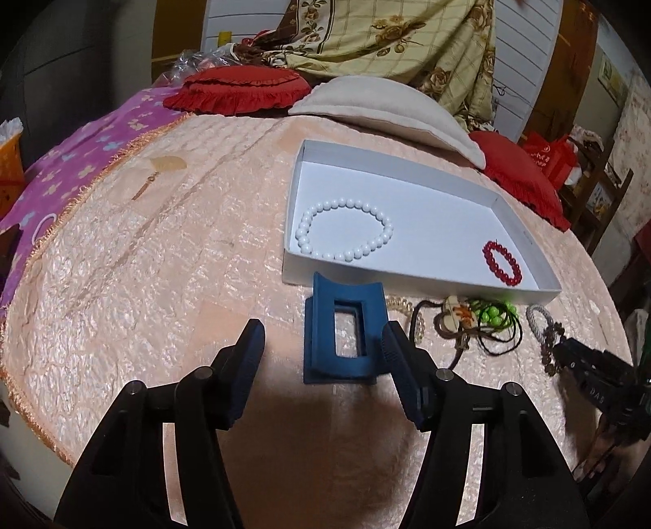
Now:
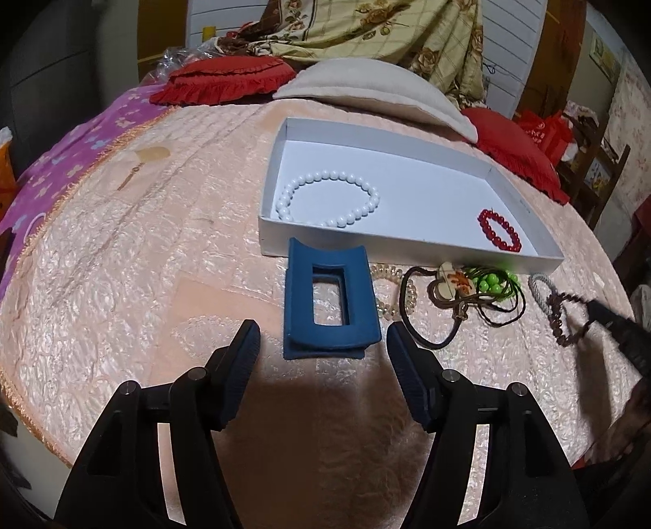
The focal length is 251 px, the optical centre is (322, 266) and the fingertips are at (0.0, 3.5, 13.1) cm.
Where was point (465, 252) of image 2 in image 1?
[471, 288]
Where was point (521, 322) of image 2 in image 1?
[517, 352]
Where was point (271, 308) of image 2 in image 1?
[292, 336]
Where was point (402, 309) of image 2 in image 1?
[411, 341]
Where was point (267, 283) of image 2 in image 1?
[288, 311]
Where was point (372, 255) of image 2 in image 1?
[387, 289]
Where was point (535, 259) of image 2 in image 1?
[534, 293]
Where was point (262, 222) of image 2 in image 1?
[287, 254]
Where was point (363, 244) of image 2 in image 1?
[381, 281]
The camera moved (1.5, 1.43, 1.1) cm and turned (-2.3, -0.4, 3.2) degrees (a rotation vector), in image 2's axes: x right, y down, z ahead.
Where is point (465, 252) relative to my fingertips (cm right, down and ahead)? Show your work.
Match in image 1: (471, 288)
Lens distortion: too large to triangulate
Estimated depth ≈ 17.3 cm
Right of the camera ≈ 11.2 cm
Down from the camera ≈ -1.1 cm
Offset = (right, down, depth) - fingertips = (11.2, -1.1, 17.3) - (0.0, 3.5, 13.1) = (11.2, -4.6, 4.2) cm
Between the fingers? no
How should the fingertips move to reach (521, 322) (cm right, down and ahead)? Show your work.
Match in image 1: (517, 352)
Lens distortion: too large to triangulate
Estimated depth ≈ 16.6 cm
Right of the camera ≈ 17.7 cm
Down from the camera ≈ 5.0 cm
Offset = (right, down, depth) - fingertips = (17.7, 5.0, 16.6) - (0.0, 3.5, 13.1) = (17.7, 1.5, 3.5) cm
Between the fingers? no
